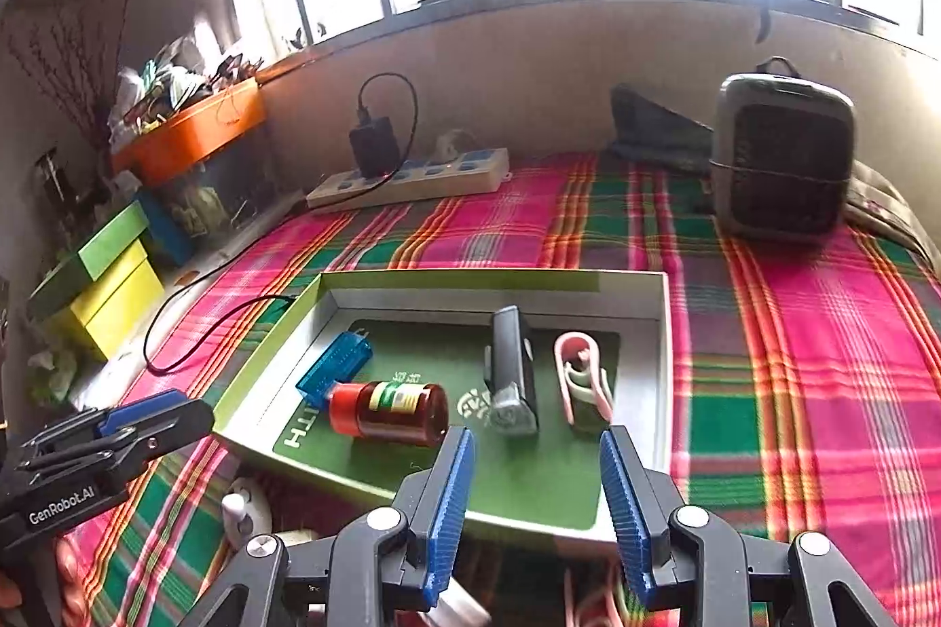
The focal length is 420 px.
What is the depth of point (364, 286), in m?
0.280
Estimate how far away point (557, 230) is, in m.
0.348
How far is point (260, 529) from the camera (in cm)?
15.8
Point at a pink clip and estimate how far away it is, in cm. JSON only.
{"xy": [586, 385], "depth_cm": 20.4}
